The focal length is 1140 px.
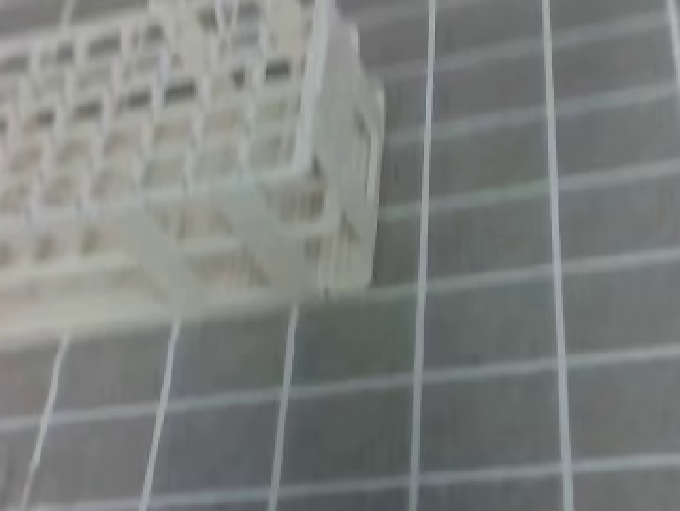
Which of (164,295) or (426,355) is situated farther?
(164,295)

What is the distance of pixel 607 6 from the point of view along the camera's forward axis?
1.517 ft

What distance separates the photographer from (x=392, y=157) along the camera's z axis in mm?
448

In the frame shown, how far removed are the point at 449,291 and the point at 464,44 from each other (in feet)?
0.410

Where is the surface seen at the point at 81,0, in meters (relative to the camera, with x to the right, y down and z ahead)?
(-0.128, -0.125, 0.584)

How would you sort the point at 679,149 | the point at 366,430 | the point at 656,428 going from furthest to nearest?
the point at 679,149 > the point at 366,430 > the point at 656,428

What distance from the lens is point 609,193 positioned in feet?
1.322

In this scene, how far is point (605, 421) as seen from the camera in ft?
1.141

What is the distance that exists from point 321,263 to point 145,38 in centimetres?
13.1

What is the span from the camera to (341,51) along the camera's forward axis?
1.366 ft

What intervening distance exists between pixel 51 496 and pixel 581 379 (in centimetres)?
18.5

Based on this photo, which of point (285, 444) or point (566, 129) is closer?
point (285, 444)

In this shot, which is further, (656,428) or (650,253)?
(650,253)

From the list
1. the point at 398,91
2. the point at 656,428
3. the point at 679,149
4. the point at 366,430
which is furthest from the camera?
the point at 398,91

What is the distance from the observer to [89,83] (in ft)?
1.562

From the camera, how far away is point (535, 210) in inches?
16.08

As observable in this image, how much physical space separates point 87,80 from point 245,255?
114mm

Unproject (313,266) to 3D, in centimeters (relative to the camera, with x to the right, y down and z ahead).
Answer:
(-0.9, 0.4, 40.9)

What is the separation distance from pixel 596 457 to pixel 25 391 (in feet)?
0.703

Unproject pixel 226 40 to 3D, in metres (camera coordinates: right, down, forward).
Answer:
(-0.041, -0.078, 0.426)

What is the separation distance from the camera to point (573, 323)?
1.227 ft

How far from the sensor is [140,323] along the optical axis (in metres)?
0.430
